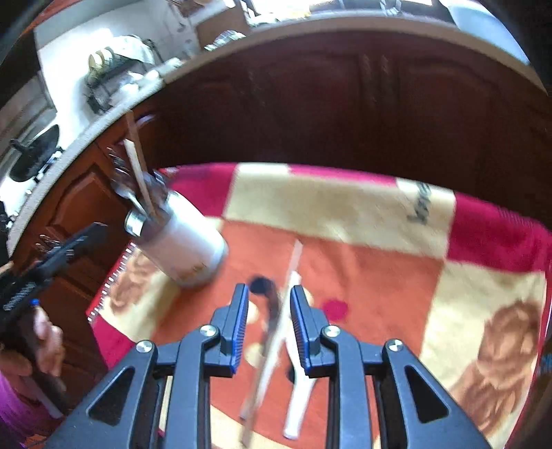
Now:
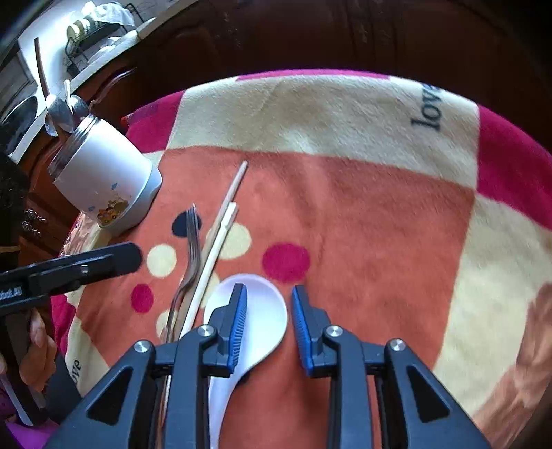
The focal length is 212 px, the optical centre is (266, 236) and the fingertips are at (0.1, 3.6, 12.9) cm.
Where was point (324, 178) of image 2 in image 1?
[353, 258]
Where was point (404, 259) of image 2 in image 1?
[399, 303]
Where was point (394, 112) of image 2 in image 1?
[397, 211]
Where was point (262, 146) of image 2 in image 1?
[312, 232]
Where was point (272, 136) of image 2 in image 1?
[318, 225]
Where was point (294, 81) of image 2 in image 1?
[332, 183]
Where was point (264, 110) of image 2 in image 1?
[311, 204]
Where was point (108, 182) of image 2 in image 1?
[192, 251]
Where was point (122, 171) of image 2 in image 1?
[203, 242]
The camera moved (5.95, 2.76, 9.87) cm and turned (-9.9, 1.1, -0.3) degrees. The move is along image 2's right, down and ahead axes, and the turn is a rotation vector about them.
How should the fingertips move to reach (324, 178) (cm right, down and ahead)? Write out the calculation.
In image 1: (353, 258)
Lens distortion: too large to triangulate
Estimated depth ≈ 14.9 cm
Right of the camera ≈ 4.3 cm
Down from the camera ≈ -4.3 cm
Offset = (right, down, depth) − fingertips = (4.3, -4.3, 14.9) − (0.1, 3.6, 12.9) = (4.2, -7.9, 2.0) cm
Between the fingers? no
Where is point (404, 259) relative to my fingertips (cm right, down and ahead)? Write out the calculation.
In image 1: (399, 303)
Lens distortion: too large to triangulate
Estimated depth ≈ 11.1 cm
Right of the camera ≈ 8.6 cm
Down from the camera ≈ 1.4 cm
Offset = (right, down, depth) − fingertips = (8.6, 1.4, 11.1) − (0.1, 3.6, 12.9) = (8.5, -2.2, -1.8) cm
Between the fingers? no
